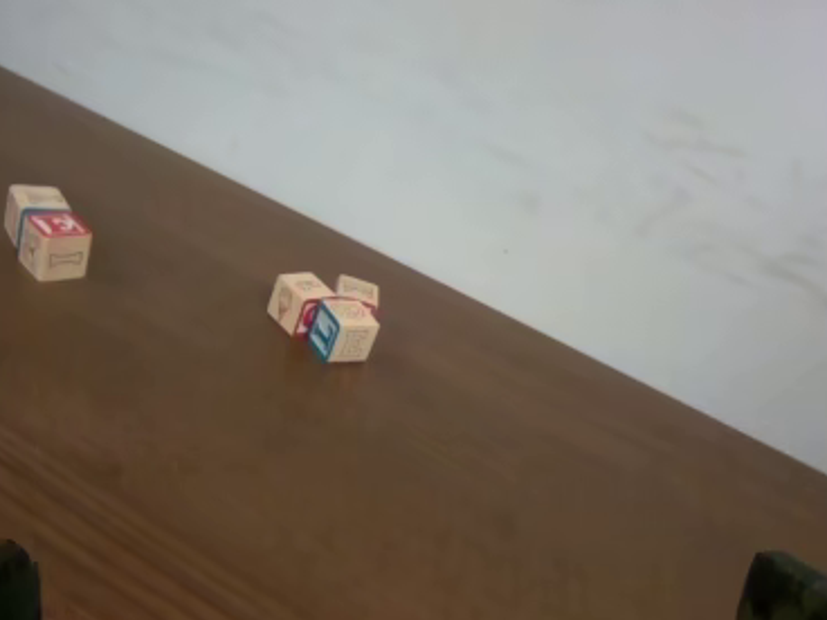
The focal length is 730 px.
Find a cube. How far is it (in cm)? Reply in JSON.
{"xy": [300, 288], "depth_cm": 47.8}
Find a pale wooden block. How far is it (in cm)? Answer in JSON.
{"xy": [344, 326], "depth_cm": 45.8}
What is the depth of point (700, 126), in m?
0.55
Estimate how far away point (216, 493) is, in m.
0.34
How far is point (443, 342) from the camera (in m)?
0.55
